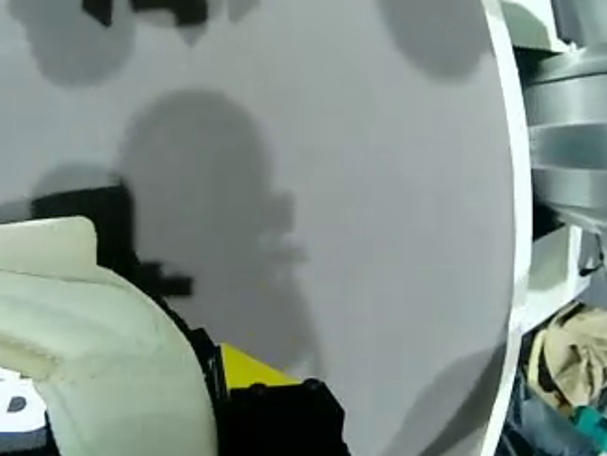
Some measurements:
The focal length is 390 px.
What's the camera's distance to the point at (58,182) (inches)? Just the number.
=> 8.9
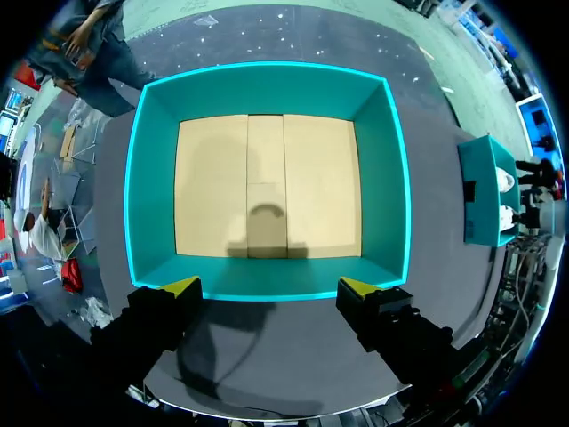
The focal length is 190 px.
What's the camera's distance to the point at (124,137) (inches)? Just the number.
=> 12.4
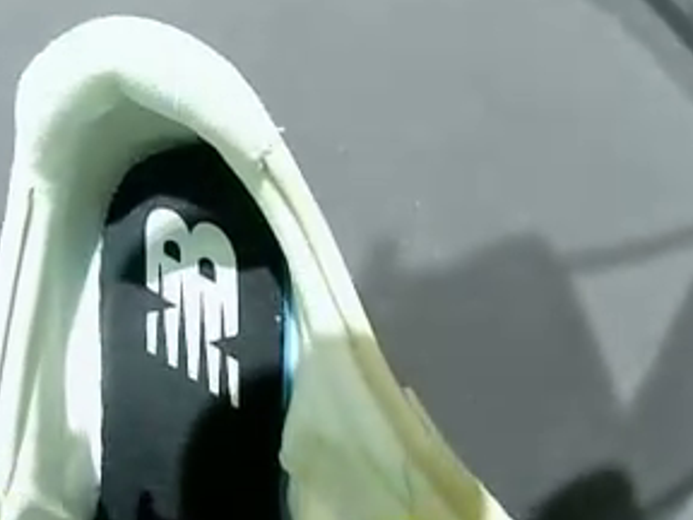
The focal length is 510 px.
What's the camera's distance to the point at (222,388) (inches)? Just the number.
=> 5.7
